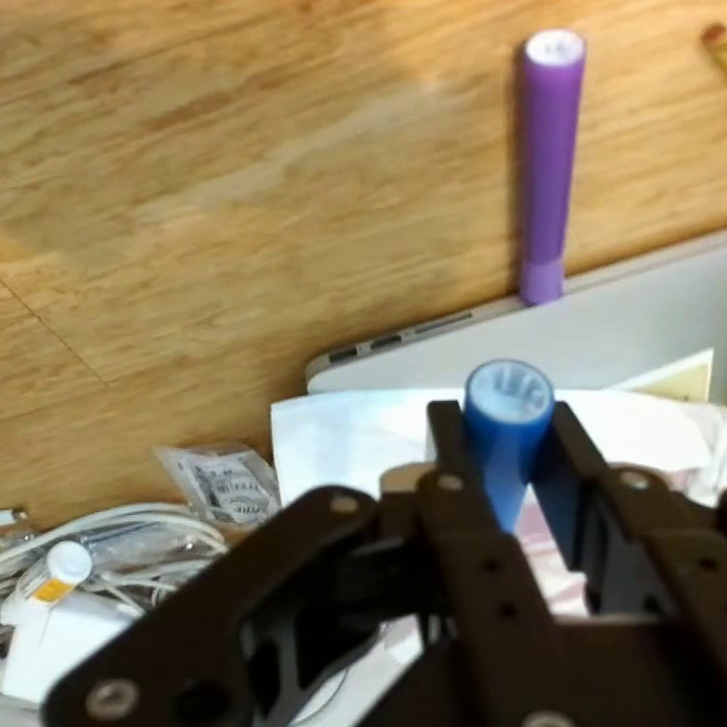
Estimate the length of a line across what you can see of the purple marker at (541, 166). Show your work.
Actual size ≈ 1.9 cm
Edges: (516, 165), (573, 169)
Apparent size = sqrt((573 - 516)^2 + (169 - 165)^2) = 57 px
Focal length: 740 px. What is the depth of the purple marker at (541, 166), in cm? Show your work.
Depth = focal length * actual size / apparent size = 740 * 1.9 / 57 = 24.7 cm
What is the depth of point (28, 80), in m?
0.204
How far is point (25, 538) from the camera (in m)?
0.414
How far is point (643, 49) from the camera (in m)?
0.234
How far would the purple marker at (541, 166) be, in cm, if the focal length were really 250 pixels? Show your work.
Depth = focal length * actual size / apparent size = 250 * 1.9 / 57 = 8.3 cm
